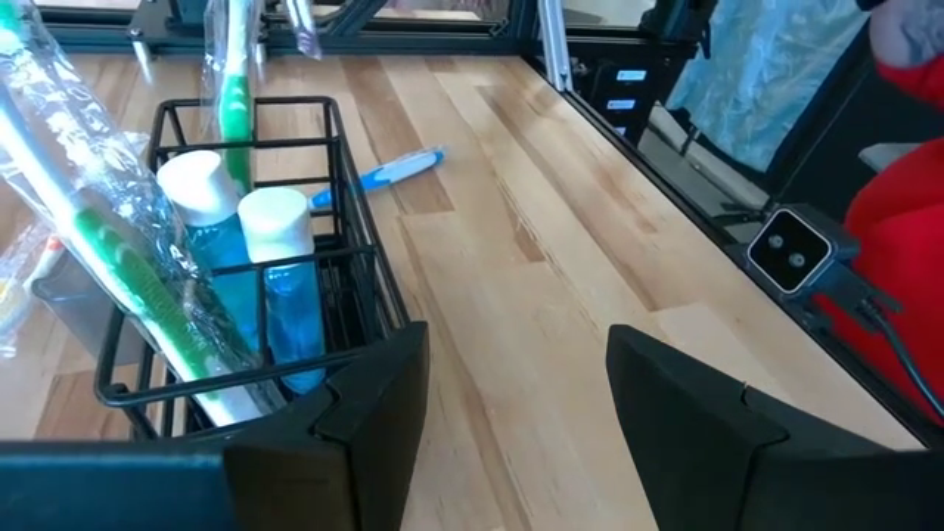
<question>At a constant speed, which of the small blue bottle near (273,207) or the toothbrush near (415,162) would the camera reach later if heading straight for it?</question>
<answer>The toothbrush.</answer>
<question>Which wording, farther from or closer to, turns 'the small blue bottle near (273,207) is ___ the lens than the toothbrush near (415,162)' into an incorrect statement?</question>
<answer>Farther from.</answer>
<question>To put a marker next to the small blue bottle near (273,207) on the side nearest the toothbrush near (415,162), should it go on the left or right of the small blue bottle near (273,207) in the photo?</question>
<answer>Right.</answer>
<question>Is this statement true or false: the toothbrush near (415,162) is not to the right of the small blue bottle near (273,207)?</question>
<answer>False.</answer>
